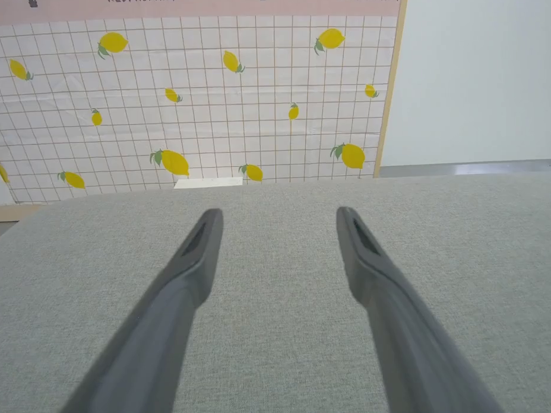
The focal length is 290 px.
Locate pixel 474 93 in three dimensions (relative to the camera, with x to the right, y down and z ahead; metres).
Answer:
(0.754, -0.429, 1.097)

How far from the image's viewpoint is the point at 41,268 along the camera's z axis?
30.7cm

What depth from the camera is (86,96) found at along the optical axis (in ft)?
2.691

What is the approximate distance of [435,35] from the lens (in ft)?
3.201

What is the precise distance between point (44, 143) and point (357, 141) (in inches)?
39.44

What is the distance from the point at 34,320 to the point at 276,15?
0.828 meters

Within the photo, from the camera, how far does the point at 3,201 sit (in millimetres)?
974

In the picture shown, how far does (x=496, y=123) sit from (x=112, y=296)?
4.725 feet

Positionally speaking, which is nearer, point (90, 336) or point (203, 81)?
point (90, 336)

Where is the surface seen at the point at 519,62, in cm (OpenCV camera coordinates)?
(90.2, -53.3, 105.3)

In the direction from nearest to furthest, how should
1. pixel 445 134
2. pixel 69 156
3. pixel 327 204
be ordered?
pixel 327 204
pixel 69 156
pixel 445 134

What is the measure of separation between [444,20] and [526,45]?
0.353 metres

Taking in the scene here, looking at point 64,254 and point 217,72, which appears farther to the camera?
point 217,72

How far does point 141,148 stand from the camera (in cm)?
92.0

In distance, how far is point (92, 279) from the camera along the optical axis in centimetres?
29.0

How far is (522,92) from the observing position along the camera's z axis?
1114 millimetres

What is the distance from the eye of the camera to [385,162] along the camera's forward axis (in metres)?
1.211

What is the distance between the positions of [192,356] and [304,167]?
83.5cm

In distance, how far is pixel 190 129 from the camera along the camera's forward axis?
90.2 cm

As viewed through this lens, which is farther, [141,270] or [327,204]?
[327,204]

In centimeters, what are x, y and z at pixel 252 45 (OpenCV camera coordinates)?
(-6.4, -44.7, 79.5)

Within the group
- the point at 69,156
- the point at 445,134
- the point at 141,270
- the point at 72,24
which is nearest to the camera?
the point at 141,270

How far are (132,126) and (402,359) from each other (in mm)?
976
